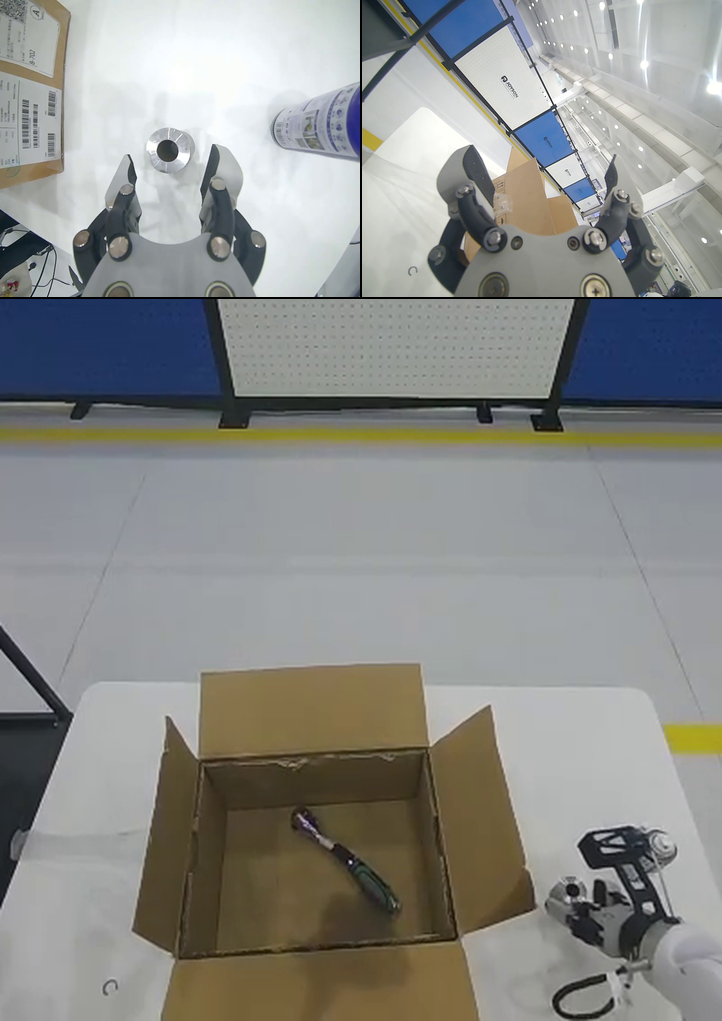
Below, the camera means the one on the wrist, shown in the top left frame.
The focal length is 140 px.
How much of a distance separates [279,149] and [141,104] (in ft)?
0.539

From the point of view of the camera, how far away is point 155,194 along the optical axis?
0.588ft

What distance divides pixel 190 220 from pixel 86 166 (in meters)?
0.166

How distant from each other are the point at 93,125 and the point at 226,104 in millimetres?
175

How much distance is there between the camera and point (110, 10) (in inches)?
6.18

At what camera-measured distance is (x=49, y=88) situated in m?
0.166

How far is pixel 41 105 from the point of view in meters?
0.161

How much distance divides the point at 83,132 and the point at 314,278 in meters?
0.356

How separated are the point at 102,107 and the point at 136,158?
0.083 meters

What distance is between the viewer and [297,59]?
0.125m

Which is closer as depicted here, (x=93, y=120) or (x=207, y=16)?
(x=207, y=16)

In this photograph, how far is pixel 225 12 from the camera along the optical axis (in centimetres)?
13.2

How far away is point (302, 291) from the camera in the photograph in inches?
5.94

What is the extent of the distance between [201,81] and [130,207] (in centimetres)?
14.1

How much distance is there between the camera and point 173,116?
16.0 cm

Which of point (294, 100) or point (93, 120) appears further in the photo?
point (93, 120)

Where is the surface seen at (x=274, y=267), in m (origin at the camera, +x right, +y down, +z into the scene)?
(0.120, 0.139, 0.156)

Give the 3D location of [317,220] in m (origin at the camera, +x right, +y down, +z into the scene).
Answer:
(0.157, 0.075, 0.140)

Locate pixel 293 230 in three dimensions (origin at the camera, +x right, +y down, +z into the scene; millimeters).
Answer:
(133, 88, 147)

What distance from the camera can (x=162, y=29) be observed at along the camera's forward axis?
14.8cm

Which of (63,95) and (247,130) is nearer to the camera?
(247,130)
